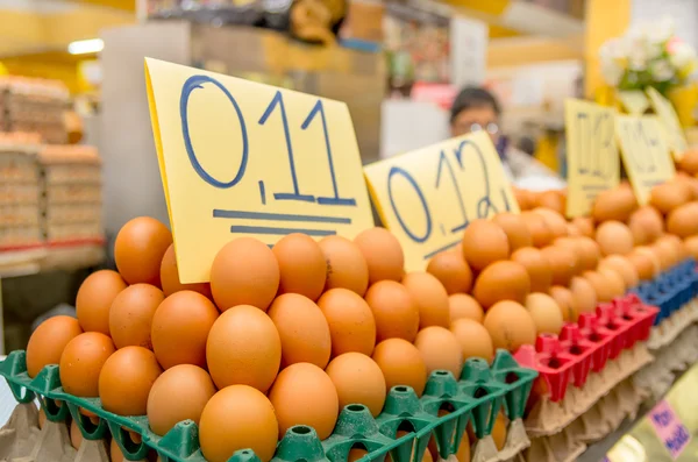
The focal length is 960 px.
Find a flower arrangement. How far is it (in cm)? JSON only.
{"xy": [648, 58], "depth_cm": 269.7}
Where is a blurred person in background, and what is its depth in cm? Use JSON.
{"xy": [488, 120], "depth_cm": 333.6}
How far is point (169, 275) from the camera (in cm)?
109.5
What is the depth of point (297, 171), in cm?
123.6
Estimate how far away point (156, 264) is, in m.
1.14
